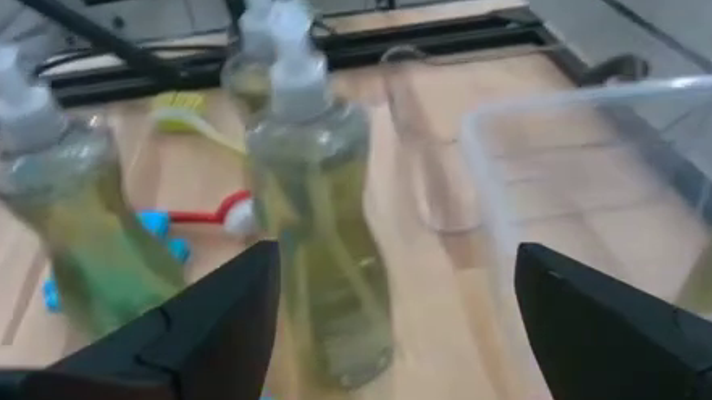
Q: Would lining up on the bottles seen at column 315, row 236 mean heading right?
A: Nope.
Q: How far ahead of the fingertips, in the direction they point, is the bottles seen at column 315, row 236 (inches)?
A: 5.7
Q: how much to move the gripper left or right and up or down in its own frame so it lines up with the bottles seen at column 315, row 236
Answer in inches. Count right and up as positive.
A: -1.1, -2.7
